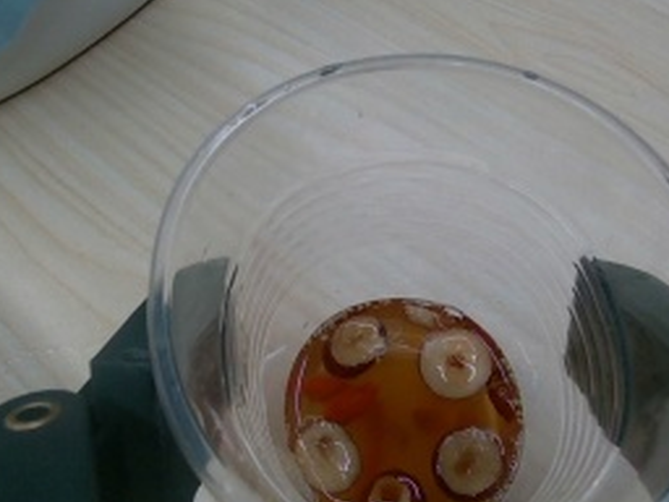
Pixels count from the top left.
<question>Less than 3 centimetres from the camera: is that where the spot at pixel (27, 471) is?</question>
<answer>no</answer>
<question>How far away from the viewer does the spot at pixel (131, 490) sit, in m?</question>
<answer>0.072 metres</answer>
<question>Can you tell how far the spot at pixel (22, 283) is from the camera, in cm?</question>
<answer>17.7 centimetres</answer>
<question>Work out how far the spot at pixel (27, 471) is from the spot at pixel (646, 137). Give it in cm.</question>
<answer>20.3 centimetres</answer>
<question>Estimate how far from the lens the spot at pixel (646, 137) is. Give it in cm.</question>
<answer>19.2 centimetres</answer>
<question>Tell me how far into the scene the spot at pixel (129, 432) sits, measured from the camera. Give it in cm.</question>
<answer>7.1 centimetres</answer>
